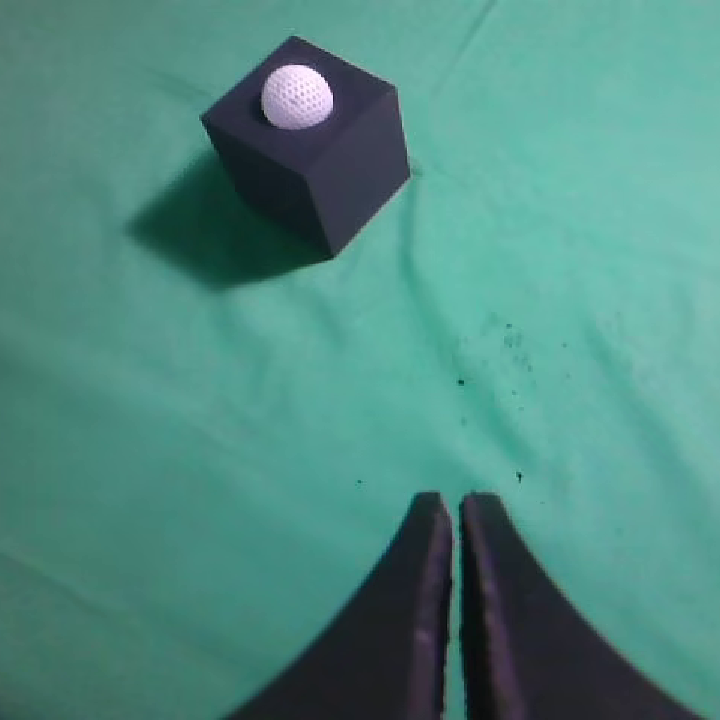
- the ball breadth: 3.9 cm
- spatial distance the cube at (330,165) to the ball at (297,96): 4.1 cm
